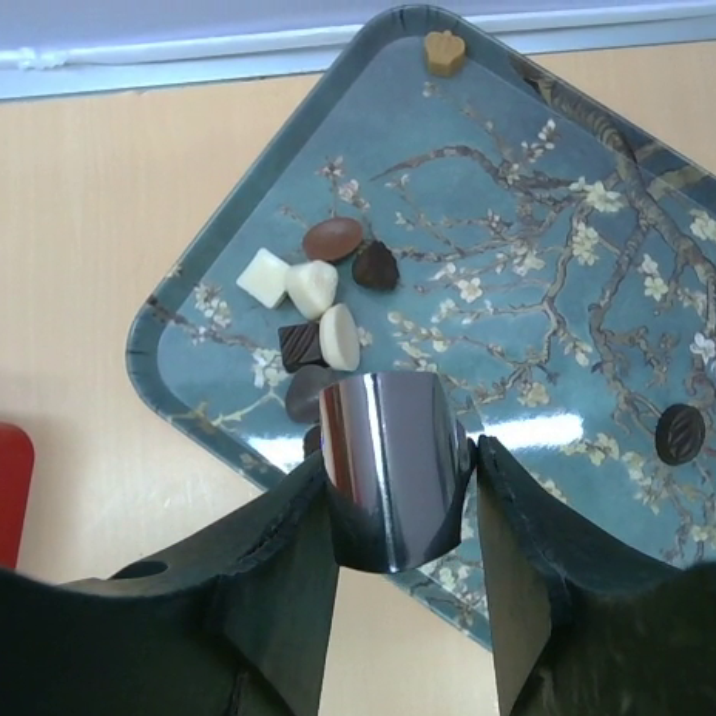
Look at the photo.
Input: Panning which way, left or right, would bring the tray at pixel (590,289) through the centre of the view before it exits?
Output: Right.
Input: If the hand sits mid-frame, which side of it, left or right, has less room to spare because of the tray at pixel (590,289)?
Output: Right.
